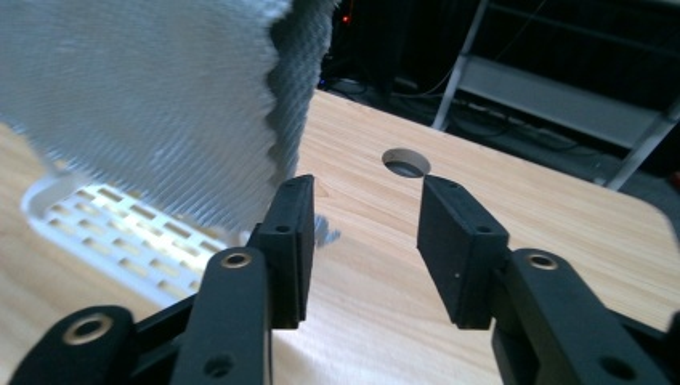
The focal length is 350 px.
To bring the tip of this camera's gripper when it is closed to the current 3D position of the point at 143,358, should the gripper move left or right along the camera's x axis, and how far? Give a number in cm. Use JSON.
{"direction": "left", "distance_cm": 4.3}

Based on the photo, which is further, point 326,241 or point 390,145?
point 390,145

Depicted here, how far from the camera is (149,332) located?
6.3 cm

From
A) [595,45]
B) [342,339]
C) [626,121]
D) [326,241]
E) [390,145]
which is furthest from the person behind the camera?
[595,45]

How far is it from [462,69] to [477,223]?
4.897 ft

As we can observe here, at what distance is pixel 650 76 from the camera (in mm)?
1401

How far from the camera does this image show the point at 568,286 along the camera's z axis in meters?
0.062

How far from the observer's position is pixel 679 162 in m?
1.598

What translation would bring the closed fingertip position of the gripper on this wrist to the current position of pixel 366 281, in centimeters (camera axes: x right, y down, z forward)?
(1.0, 5.2, 12.6)

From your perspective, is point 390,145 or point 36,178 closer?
point 36,178

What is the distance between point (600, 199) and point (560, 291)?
0.360 meters

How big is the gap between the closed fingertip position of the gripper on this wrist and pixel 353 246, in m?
0.151

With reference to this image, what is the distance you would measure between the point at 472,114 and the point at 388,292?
1765mm

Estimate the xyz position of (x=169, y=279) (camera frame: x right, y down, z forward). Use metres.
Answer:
(-0.101, 0.052, 0.207)

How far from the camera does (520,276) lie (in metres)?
0.066

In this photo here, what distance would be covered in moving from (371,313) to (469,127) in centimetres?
165.7

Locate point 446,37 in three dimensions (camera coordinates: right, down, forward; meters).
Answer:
(0.531, -0.766, 1.703)

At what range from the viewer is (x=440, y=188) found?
0.320 feet

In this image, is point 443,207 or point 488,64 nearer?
point 443,207

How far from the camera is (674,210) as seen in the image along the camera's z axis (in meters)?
1.432

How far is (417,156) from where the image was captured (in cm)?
36.1

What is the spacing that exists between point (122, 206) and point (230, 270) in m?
0.221

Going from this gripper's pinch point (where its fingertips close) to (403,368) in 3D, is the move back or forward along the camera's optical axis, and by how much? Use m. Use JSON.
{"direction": "forward", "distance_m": 0.086}

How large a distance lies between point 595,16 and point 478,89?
0.500 metres

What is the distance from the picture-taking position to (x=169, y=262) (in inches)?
8.52

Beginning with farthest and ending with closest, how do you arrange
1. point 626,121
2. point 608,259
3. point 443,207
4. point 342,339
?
point 626,121
point 608,259
point 342,339
point 443,207

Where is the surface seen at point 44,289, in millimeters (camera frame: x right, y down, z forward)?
(-175, 57, 205)
